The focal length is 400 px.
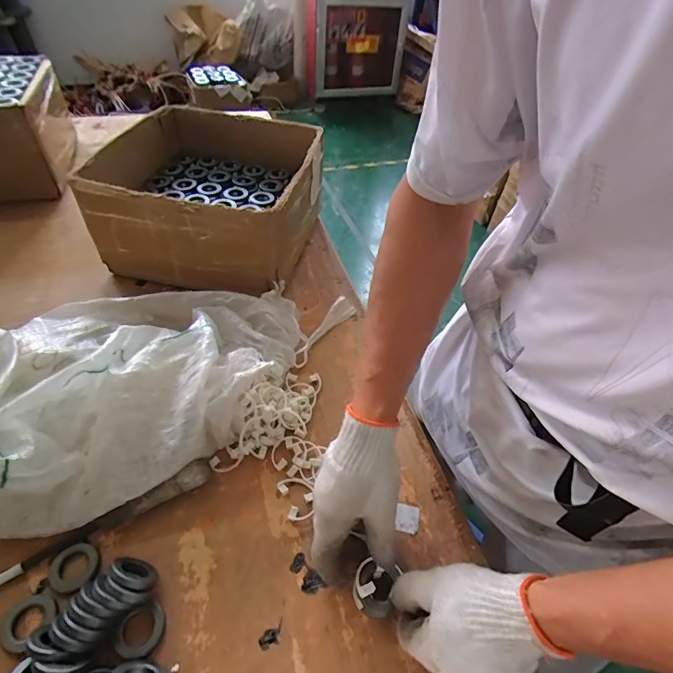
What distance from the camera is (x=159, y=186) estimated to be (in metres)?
0.74

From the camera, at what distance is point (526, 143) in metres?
0.29

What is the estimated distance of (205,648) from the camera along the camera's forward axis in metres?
0.37

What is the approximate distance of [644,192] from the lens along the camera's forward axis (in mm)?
185

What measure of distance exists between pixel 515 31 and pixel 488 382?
10.57 inches

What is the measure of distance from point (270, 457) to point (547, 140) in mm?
422

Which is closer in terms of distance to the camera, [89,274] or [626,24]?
[626,24]

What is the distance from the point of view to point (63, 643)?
339 mm

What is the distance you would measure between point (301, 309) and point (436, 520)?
37.5 centimetres

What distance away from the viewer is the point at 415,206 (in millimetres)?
357

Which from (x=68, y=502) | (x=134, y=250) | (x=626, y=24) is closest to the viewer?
(x=626, y=24)

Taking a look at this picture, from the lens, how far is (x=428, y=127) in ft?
1.04

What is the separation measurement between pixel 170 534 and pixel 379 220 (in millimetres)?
2128

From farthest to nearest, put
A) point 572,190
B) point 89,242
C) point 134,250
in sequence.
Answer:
point 89,242 → point 134,250 → point 572,190

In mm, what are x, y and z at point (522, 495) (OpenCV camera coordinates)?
(168, 143, 366)

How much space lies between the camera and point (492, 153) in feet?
0.94

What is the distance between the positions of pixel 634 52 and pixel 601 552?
36.5 centimetres

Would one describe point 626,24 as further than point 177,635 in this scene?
No

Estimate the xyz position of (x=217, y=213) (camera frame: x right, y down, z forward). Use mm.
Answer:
(-162, -168, 551)

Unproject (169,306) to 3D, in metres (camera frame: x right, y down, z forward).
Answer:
(-0.244, -0.044, 0.590)

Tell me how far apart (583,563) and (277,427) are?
341mm

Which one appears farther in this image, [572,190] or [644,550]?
[644,550]

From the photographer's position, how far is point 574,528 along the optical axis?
0.34 metres
